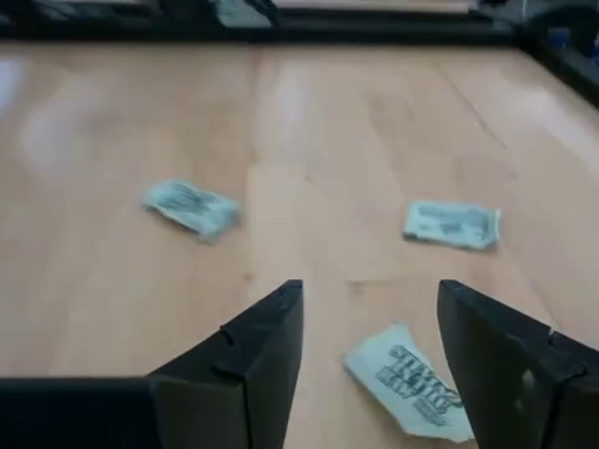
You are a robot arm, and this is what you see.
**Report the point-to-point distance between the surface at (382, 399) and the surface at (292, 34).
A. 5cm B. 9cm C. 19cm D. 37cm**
D.

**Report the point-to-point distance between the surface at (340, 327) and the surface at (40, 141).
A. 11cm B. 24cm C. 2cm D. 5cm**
B.

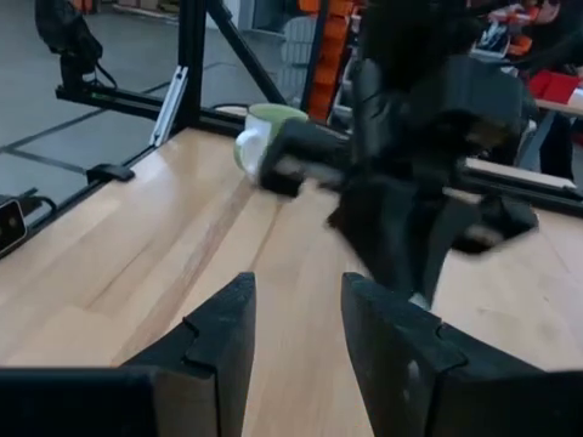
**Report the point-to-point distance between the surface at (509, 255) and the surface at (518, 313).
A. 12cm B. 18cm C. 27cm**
A.

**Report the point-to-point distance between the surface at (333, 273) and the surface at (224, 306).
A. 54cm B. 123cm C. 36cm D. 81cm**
C.

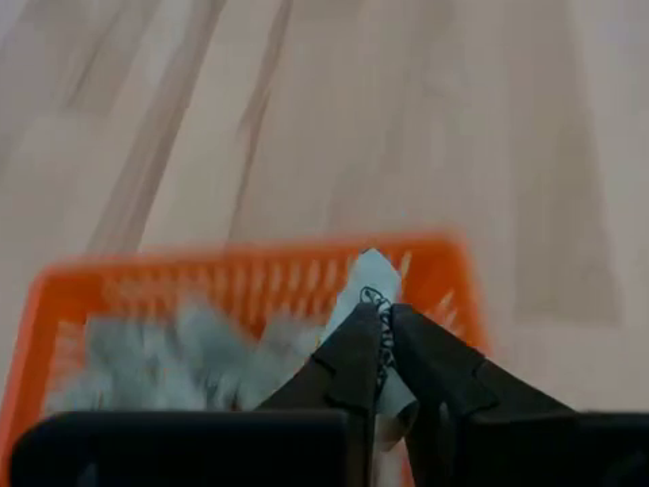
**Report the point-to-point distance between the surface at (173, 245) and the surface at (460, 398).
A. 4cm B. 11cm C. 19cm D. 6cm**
C.

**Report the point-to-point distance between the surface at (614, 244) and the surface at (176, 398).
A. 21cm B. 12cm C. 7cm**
A.

